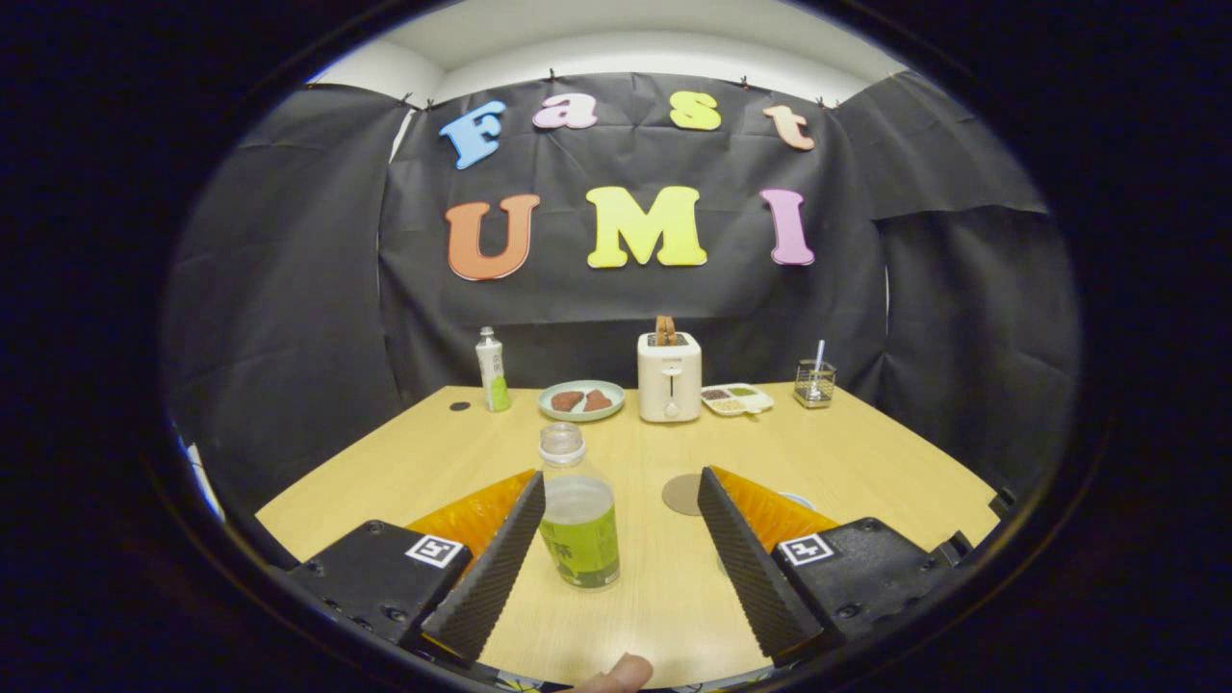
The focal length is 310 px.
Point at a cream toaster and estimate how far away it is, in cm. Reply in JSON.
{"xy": [669, 362], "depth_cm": 55.7}
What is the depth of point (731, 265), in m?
0.83
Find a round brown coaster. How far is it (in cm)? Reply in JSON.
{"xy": [681, 487], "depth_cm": 36.6}
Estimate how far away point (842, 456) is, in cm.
37.7
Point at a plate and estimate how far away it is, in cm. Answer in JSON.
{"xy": [583, 386], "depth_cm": 77.9}
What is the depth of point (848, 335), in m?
0.85
